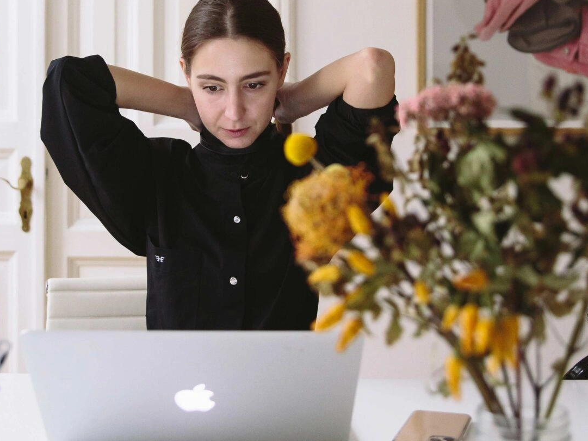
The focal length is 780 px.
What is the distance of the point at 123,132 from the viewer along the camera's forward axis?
1514 mm

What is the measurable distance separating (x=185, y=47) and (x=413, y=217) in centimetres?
105

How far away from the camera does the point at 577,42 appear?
259cm

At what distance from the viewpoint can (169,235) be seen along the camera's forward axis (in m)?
1.58

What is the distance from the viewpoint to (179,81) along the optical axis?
2576 millimetres

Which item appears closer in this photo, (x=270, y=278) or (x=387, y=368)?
(x=270, y=278)

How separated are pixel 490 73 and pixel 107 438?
2024 millimetres

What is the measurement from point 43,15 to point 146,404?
2.01m

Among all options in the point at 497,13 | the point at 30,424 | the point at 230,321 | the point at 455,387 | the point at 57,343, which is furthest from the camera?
the point at 497,13

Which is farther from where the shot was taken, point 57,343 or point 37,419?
point 37,419

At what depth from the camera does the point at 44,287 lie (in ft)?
8.48

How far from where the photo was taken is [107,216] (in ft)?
5.13

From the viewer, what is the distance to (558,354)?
258 cm

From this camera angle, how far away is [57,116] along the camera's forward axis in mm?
1480

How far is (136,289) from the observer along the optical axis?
5.83 ft

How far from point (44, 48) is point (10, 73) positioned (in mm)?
160

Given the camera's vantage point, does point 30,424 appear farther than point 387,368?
No

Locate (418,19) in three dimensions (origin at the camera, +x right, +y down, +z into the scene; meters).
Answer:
(0.41, -0.66, 2.59)

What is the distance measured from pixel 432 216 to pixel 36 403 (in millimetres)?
843

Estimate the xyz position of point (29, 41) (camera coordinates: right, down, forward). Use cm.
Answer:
(-89, -60, 259)

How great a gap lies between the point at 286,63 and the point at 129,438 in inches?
34.2

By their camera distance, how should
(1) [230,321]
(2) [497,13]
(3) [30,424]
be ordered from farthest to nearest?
1. (2) [497,13]
2. (1) [230,321]
3. (3) [30,424]

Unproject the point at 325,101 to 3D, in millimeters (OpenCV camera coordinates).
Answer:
(62, -235, 1557)
